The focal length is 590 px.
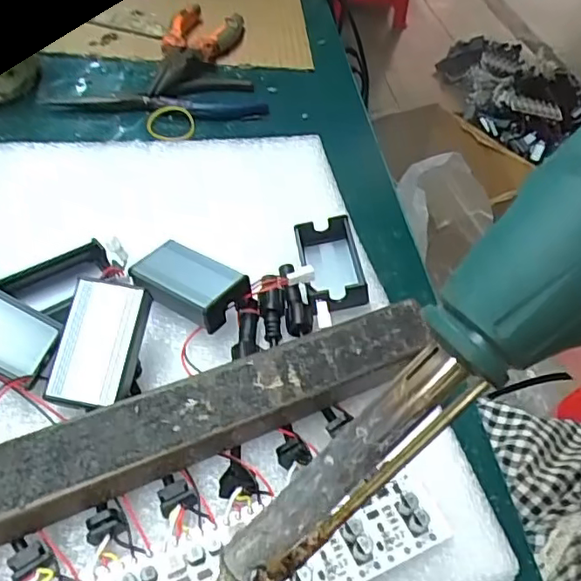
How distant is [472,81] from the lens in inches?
73.15

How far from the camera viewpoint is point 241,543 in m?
0.158

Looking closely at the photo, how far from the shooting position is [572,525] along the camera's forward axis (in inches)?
12.61

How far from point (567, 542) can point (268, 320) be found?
200 millimetres

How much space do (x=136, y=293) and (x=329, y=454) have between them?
0.118m

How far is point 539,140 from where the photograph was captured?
1.748m

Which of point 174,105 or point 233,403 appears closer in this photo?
point 233,403

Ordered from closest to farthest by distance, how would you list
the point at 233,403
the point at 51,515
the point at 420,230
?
the point at 51,515 → the point at 233,403 → the point at 420,230

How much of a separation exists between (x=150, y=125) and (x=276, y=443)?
0.263 m

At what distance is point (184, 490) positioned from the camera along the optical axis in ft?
0.692

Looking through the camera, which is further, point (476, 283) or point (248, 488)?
point (248, 488)

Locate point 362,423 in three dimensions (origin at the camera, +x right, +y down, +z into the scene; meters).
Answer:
(0.019, 0.034, 0.152)

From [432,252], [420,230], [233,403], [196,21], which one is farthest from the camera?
[432,252]

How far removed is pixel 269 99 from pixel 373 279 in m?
0.200

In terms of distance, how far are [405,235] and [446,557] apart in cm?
20.0

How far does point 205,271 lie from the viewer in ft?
0.882

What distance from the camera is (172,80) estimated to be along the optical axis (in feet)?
1.389

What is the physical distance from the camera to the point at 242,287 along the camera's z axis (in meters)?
0.266

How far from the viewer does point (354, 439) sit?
15.2 cm

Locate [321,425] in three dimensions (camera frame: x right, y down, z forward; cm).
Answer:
(1.3, 5.6, 24.4)

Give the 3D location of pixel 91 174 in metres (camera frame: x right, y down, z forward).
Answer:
(-0.120, -0.070, 0.355)

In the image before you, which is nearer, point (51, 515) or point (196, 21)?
point (51, 515)

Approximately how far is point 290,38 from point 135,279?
1.100ft
